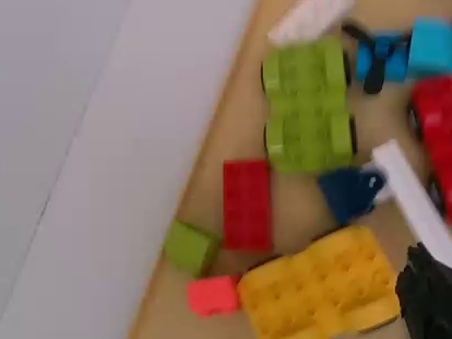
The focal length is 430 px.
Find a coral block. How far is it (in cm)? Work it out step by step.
Pixel: (214, 295)
Opposite edges: (211, 278), (215, 314)
Span in the image = √((215 − 211)² + (314 − 278)²) = 36 px
Physical span ≈ 2.1 cm
Depth = focal length × physical span ÷ span in the image = 430 × 2.1 ÷ 36 = 25.1 cm
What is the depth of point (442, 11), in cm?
24.0
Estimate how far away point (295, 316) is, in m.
0.213
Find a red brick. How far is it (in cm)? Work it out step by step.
Pixel: (247, 205)
Opposite edges: (247, 160), (247, 252)
Span in the image = 252 − 160 = 92 px
Physical span ≈ 5.5 cm
Depth = focal length × physical span ÷ span in the image = 430 × 5.5 ÷ 92 = 25.7 cm
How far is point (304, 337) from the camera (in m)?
0.208
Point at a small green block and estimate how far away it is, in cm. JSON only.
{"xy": [190, 247], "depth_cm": 26.2}
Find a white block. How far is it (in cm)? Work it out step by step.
Pixel: (313, 11)
Opposite edges: (296, 3), (325, 32)
Span in the image = √((325 − 296)² + (32 − 3)²) = 41 px
Physical span ≈ 2.6 cm
Depth = focal length × physical span ÷ span in the image = 430 × 2.6 ÷ 41 = 27.3 cm
